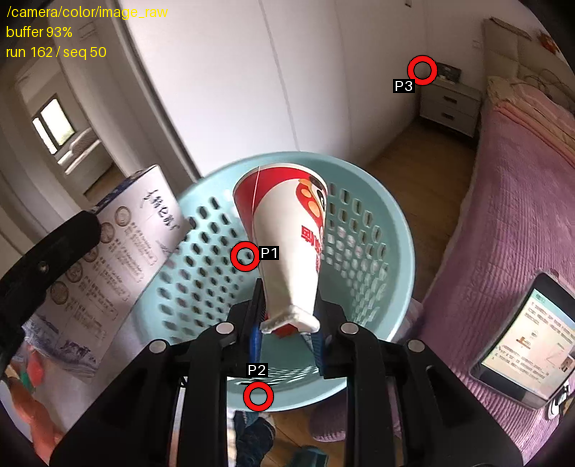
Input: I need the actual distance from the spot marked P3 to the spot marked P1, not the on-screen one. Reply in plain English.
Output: I get 1963 mm.
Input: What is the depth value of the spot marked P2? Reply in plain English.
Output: Looks like 110 mm.
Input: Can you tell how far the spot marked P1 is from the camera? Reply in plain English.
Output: The spot marked P1 sits about 361 mm away.
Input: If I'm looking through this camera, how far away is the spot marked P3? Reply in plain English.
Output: Depth: 1170 mm.
